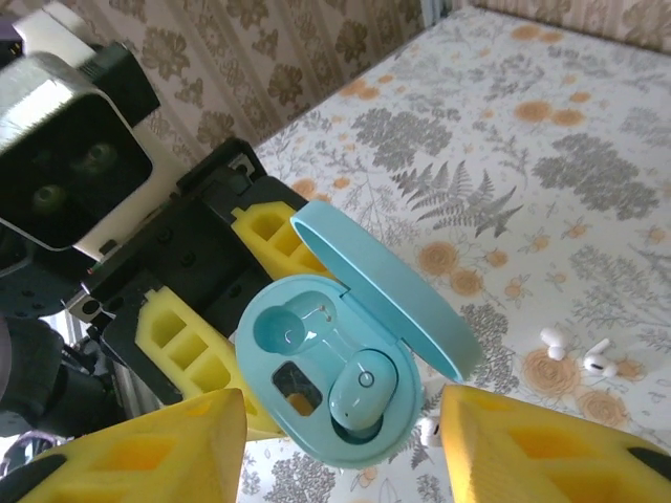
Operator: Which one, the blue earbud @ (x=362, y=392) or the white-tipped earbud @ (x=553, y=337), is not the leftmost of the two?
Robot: The white-tipped earbud
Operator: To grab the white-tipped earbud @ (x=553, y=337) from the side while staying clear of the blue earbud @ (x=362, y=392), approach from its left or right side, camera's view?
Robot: Right
